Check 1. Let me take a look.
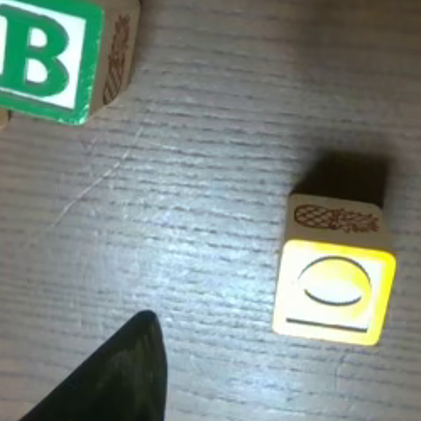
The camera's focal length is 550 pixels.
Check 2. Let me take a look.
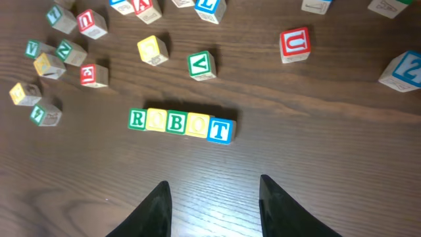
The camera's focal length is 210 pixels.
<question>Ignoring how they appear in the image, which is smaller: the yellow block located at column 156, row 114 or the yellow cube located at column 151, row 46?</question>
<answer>the yellow block</answer>
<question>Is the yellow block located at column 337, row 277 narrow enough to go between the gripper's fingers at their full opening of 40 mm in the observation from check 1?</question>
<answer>yep</answer>
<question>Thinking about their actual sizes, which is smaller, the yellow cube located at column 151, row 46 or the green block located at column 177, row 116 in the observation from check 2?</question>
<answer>the green block</answer>
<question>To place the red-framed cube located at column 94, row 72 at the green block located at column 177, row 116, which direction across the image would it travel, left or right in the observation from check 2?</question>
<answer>right</answer>
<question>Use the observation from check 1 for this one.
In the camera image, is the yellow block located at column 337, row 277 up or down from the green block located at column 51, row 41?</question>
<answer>down</answer>
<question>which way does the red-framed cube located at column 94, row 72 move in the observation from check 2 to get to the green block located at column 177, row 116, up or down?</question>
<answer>down</answer>
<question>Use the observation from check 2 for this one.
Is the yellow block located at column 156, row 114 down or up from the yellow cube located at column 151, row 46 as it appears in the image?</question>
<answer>down</answer>
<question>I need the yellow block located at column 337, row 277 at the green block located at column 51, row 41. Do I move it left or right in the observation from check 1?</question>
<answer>left</answer>
